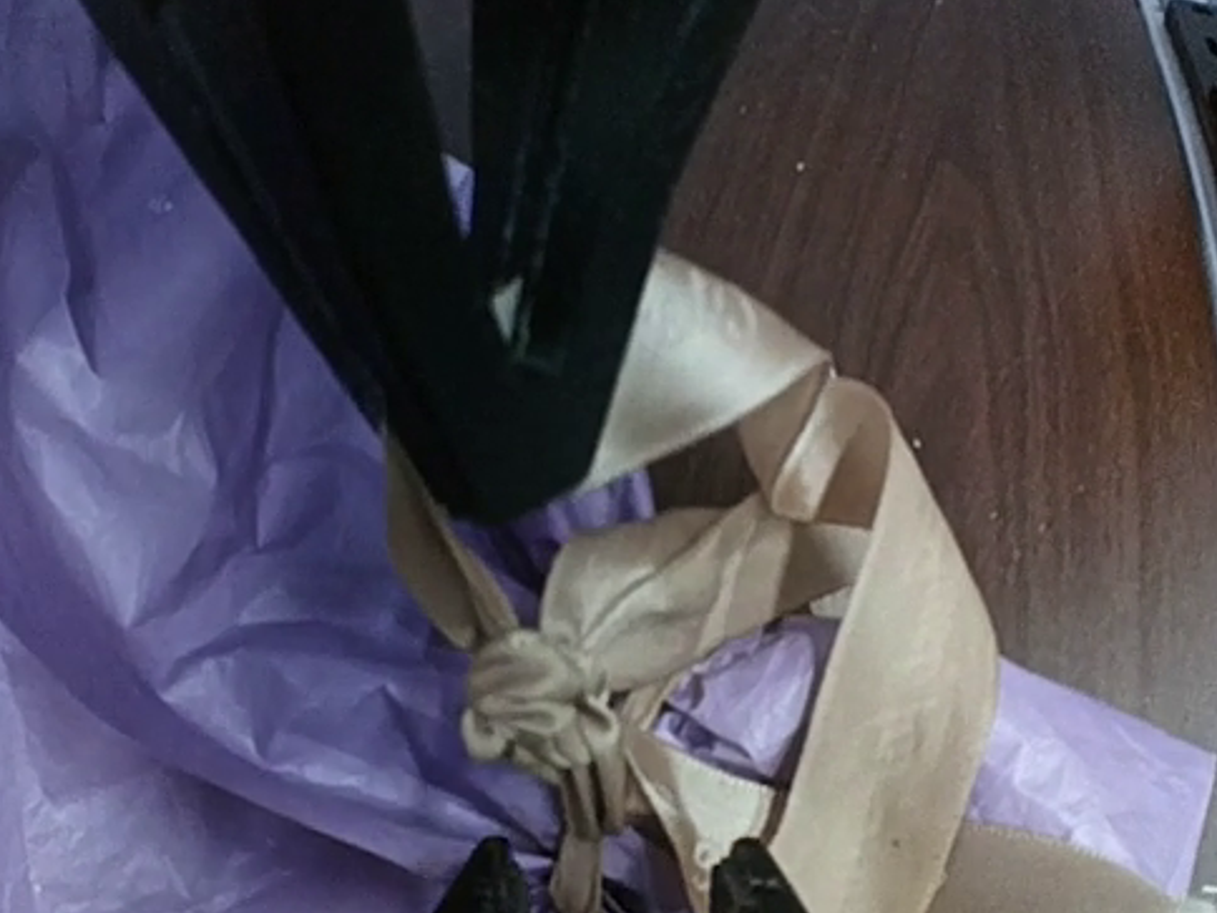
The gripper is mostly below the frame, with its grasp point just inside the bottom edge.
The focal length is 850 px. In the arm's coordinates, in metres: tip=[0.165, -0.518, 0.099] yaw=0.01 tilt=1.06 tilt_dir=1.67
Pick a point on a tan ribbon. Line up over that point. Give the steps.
Tan ribbon: at (843, 536)
Going straight down, the gripper lands at: (635, 888)
Gap right in the picture ≈ 0.032 m
Gap up in the picture ≈ 0.049 m
Picture right, in the arm's axes = (cos(yaw), sin(yaw)) = (cos(0.01), sin(0.01)) = (1.000, 0.010)
Picture up, in the arm's axes = (-sin(yaw), cos(yaw)) = (-0.010, 1.000)
Move = gap right × picture right + gap up × picture up = 0.032 × (1.000, 0.010) + 0.049 × (-0.010, 1.000) = (0.032, 0.049) m
Goal = tip + move = (0.165, -0.518) + (0.032, 0.049) = (0.197, -0.469) m
Distance to move = √(0.032² + 0.049²) = 0.059 m
Lined up before moving (within 0.02 m)? 0.059 ≥ 0.02, so no
